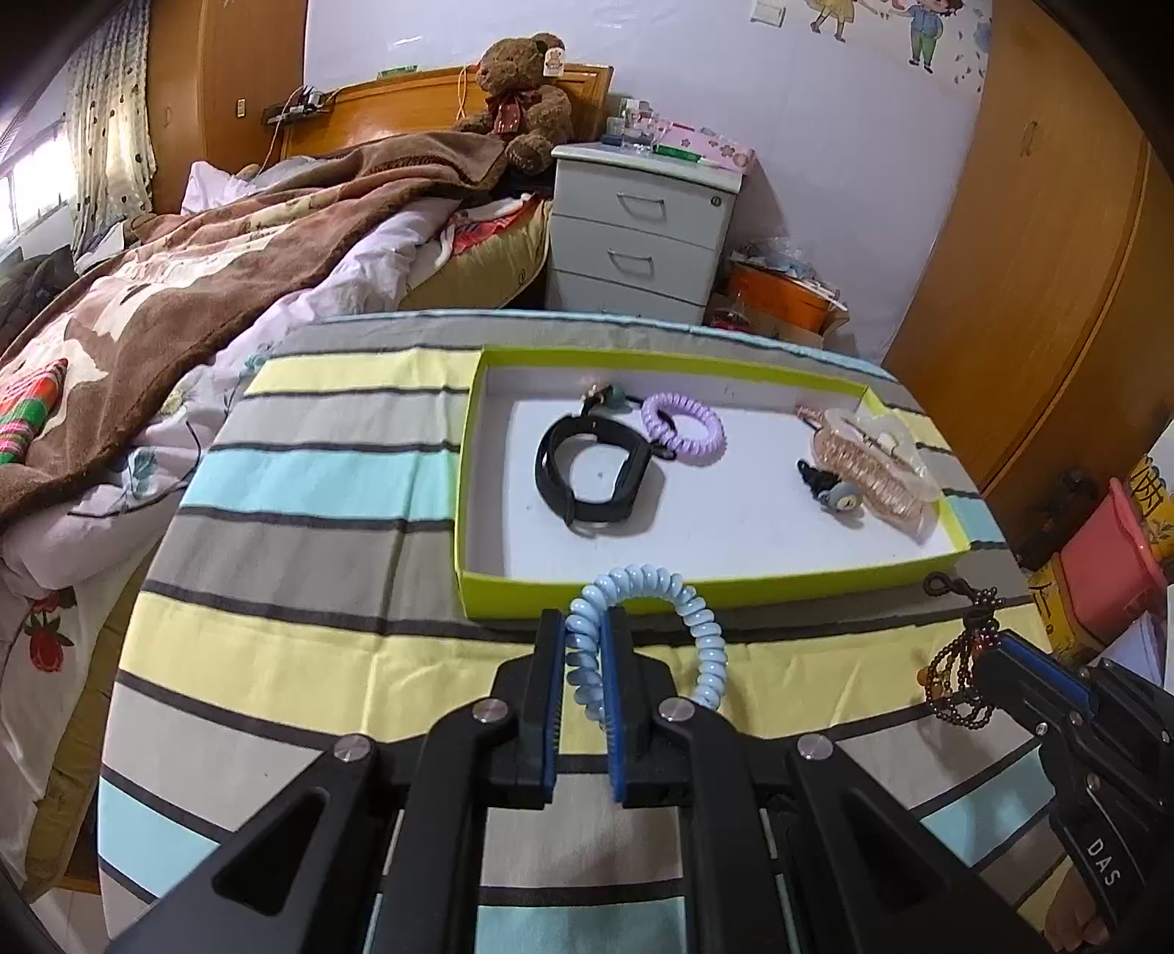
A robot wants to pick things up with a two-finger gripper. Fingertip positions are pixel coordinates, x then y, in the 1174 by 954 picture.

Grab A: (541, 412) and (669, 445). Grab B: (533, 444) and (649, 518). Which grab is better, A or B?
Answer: B

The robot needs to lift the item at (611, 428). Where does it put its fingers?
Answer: [[517, 457], [661, 496]]

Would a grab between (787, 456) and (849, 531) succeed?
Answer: Yes

